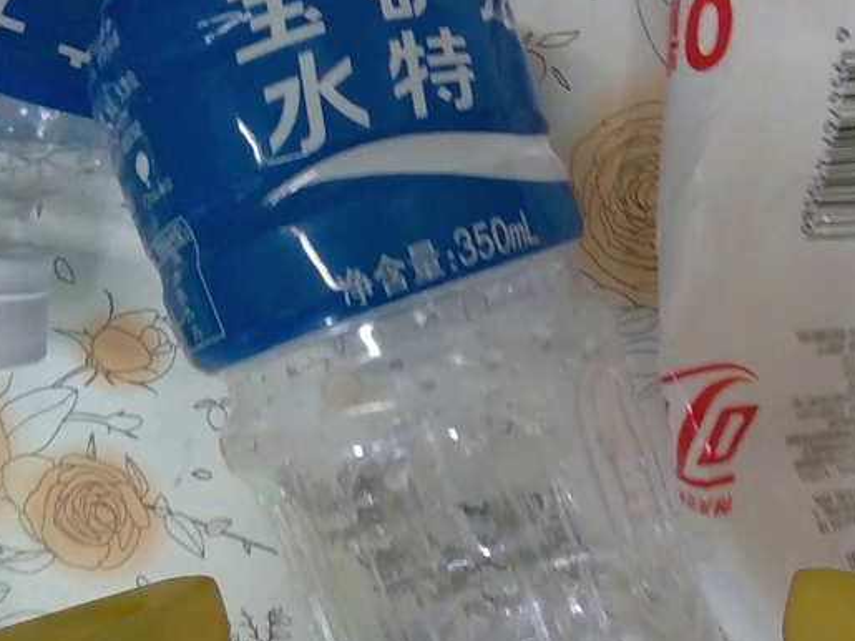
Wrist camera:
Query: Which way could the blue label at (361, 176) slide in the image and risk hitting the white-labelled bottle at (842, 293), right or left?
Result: right
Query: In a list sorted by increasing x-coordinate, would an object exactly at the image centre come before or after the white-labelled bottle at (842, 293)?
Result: before
